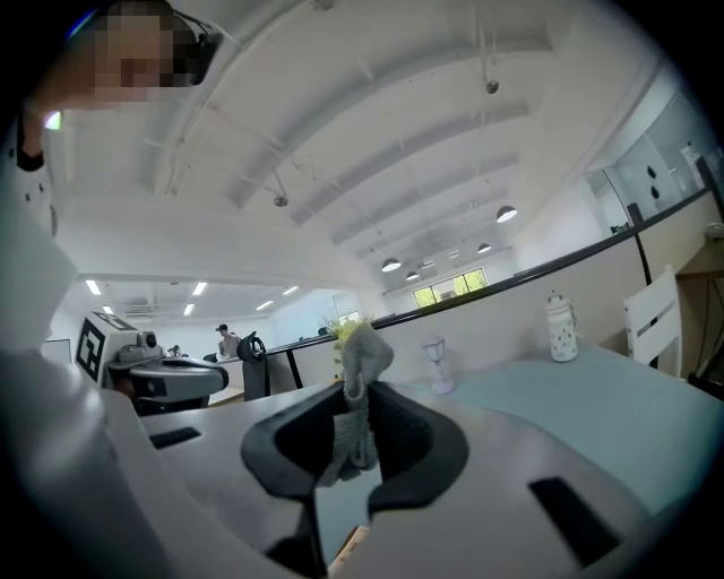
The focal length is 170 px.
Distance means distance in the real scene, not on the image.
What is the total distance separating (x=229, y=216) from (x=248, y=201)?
457mm

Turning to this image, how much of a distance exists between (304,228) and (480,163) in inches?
176.41

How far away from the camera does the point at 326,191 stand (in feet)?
9.964

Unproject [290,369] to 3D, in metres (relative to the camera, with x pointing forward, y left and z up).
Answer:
(0.939, 0.436, -0.446)

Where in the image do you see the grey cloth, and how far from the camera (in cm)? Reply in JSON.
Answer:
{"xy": [363, 353], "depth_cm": 9.9}

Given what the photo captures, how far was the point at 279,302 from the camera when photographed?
574.1cm

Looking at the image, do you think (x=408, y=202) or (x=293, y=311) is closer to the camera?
(x=408, y=202)

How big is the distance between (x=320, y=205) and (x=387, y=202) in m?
1.676

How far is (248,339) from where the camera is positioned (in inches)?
33.45

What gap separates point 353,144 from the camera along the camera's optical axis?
218.5 cm

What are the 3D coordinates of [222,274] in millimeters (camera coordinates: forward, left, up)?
(2154, 2123, 319)

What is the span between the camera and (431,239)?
541.7 centimetres

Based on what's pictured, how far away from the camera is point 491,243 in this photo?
473.5 centimetres

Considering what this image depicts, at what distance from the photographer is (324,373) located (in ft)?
2.704

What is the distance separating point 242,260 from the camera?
2.501 meters

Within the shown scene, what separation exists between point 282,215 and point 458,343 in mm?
3801

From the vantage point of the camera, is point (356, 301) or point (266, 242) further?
point (356, 301)

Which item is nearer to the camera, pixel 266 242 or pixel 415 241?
pixel 266 242
